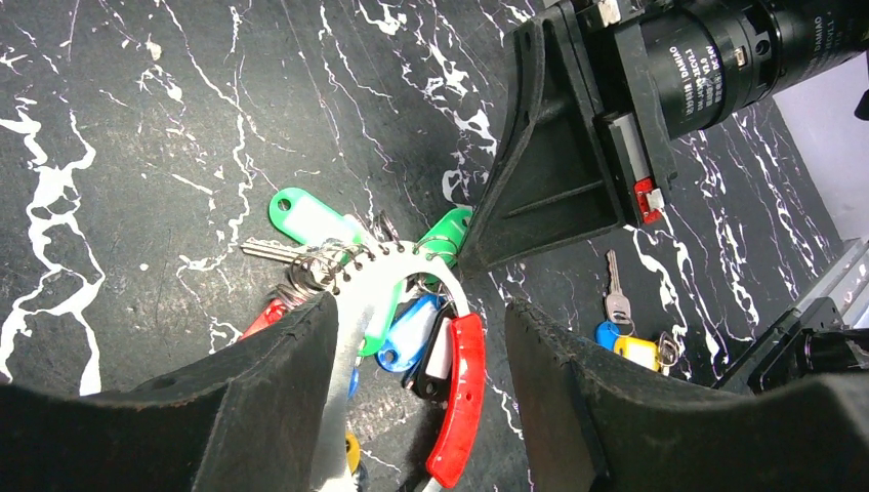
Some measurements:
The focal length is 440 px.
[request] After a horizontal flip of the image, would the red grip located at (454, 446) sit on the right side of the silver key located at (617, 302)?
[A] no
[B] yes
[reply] [B] yes
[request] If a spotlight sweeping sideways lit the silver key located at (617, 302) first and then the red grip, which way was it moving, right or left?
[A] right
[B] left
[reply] [B] left
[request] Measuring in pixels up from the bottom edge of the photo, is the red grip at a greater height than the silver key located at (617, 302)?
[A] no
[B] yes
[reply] [A] no
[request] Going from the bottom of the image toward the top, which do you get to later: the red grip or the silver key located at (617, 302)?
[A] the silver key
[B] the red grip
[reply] [A] the silver key
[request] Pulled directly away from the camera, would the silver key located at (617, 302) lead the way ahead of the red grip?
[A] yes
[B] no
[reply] [A] yes
